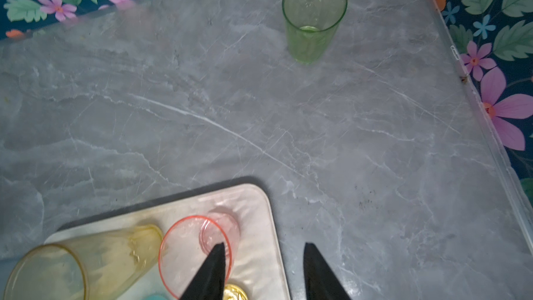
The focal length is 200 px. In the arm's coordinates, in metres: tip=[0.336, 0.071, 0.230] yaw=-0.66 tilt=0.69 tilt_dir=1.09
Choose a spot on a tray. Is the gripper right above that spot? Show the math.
Tray: at (258, 272)
Spot straight below the gripper: (280, 206)
Offset right in the picture ≈ -0.035 m
Offset up in the picture ≈ -0.087 m
Picture right, in the arm's axes = (cos(yaw), sin(yaw)) = (cos(-0.66), sin(-0.66)) = (0.790, -0.613)
Picture up, in the arm's axes = (-sin(yaw), cos(yaw)) = (0.613, 0.790)
Move = offset right × picture right + offset up × picture up = -0.035 × (0.790, -0.613) + (-0.087) × (0.613, 0.790) = (-0.081, -0.047) m
New position = tip + move = (0.336, 0.071) + (-0.081, -0.047) = (0.255, 0.024) m
Length of the move = √((-0.081)² + (-0.047)²) = 0.094 m
Lined up (within 0.02 m)? 0.094 ≥ 0.02, so no
